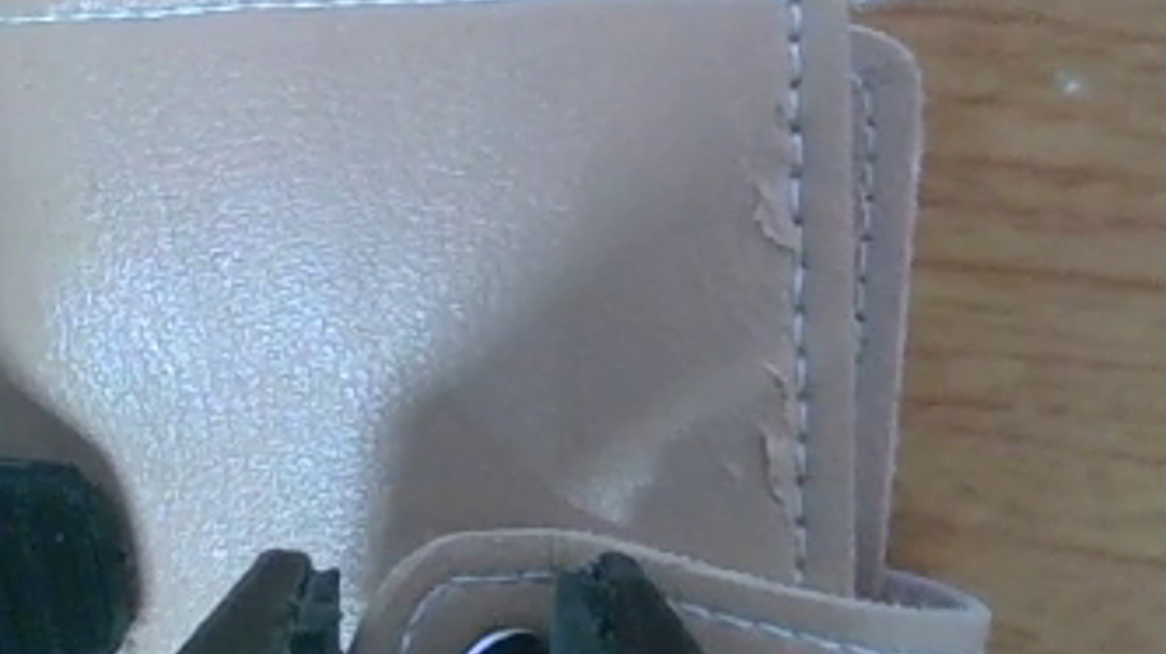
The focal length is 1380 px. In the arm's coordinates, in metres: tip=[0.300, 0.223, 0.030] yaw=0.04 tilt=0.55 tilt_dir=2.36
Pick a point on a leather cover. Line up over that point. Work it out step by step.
Leather cover: pixel (456, 274)
Going straight down, the gripper lands at: (457, 610)
Offset right in the picture ≈ -0.002 m
Offset up in the picture ≈ 0.023 m
Picture right, in the arm's axes = (cos(yaw), sin(yaw)) = (cos(0.04), sin(0.04)) = (0.999, 0.040)
Picture up, in the arm's axes = (-sin(yaw), cos(yaw)) = (-0.040, 0.999)
Move = offset right * picture right + offset up * picture up = -0.002 * (0.999, 0.040) + 0.023 * (-0.040, 0.999) = (-0.003, 0.023) m
New position = tip + move = (0.300, 0.223) + (-0.003, 0.023) = (0.297, 0.246) m
Distance to move = sqrt((-0.003)^2 + 0.023^2) = 0.023 m
Lined up to begin with (within 0.02 m)? 0.023 >= 0.02, so no
